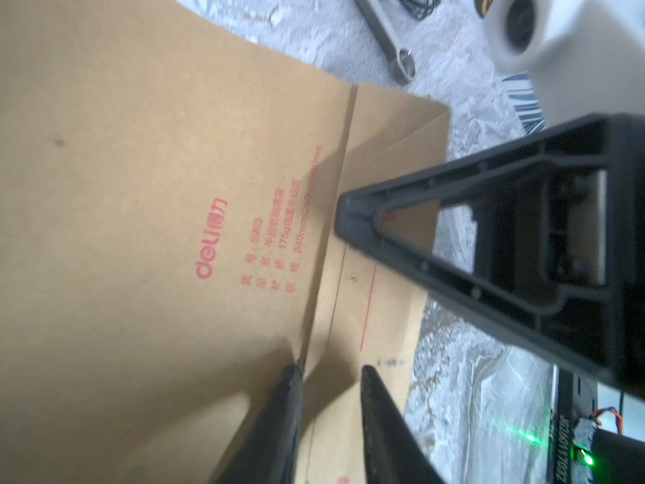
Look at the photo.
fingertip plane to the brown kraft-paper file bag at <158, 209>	1.1 cm.
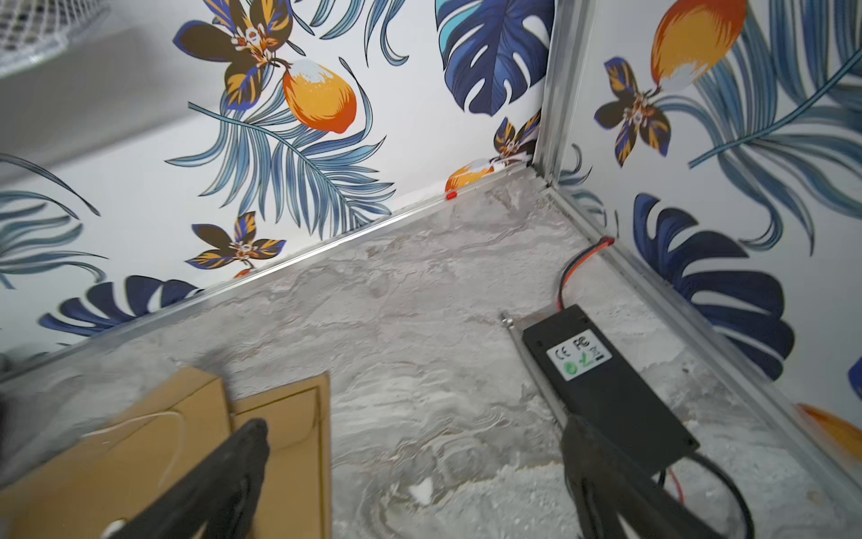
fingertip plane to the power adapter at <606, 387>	13.7 cm.
